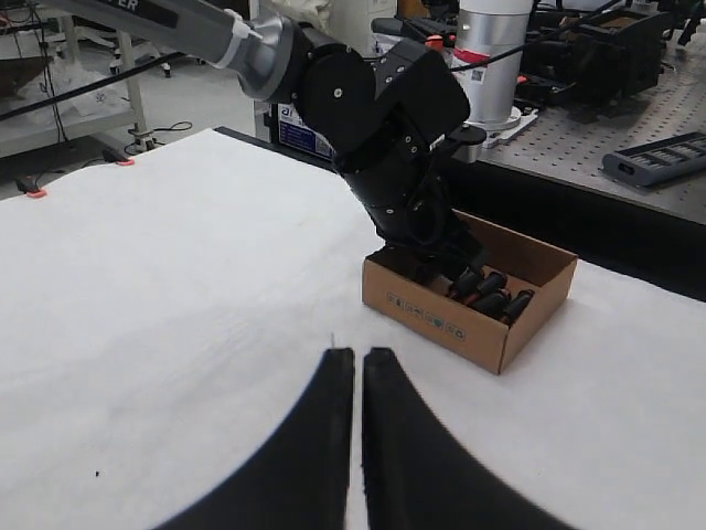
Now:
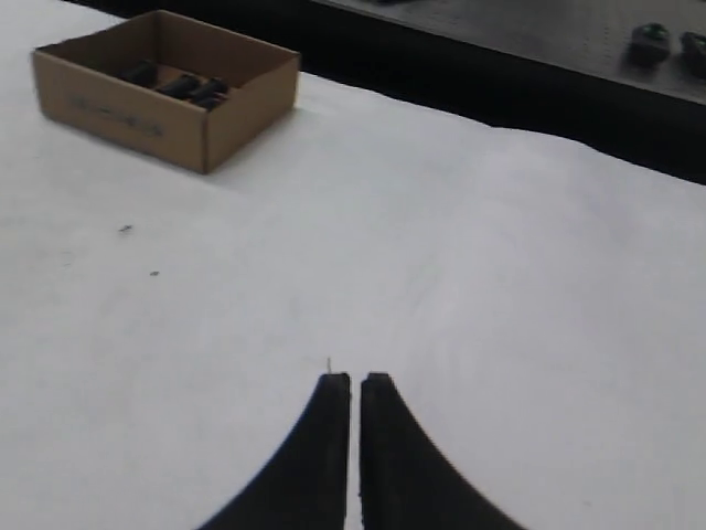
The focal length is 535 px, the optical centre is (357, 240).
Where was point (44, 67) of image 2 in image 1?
[371, 272]
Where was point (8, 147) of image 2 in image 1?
[345, 336]
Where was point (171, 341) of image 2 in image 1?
out of view
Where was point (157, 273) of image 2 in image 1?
hidden
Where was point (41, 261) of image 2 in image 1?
hidden
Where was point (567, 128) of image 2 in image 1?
out of view
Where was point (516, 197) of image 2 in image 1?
out of view
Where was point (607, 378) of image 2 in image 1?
out of view
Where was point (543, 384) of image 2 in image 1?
out of view
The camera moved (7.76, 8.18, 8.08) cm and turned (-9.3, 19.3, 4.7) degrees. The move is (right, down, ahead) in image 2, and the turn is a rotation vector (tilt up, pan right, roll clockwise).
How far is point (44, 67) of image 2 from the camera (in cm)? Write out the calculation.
In image 1: (371, 272)
Lens distortion: small
Without the rotation = (371, 272) rotated by (9.3, -19.3, -4.7) degrees = (184, 190)
Parallax in x = 184 - 44 = 140 px
Pixels from centre = 184 - 357 = -173 px
Depth = (focal length * move right - pixels from centre * move ahead) / parallax = (535 * 7.76 - (-173) * 8.08) / 140 = (4151.6 - (-1397.84)) / 140 = 5549.44 / 140 = 39.6 cm
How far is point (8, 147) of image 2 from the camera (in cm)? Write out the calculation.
In image 1: (345, 336)
Lens distortion: small
Without the rotation = (345, 336) rotated by (9.3, -19.3, -4.7) degrees = (163, 259)
Parallax in x = 163 - 8 = 155 px
Pixels from centre = 163 - 357 = -194 px
Depth = (focal length * move right - pixels from centre * move ahead) / parallax = (535 * 7.76 - (-194) * 8.08) / 155 = (4151.6 - (-1567.52)) / 155 = 5719.12 / 155 = 36.9 cm
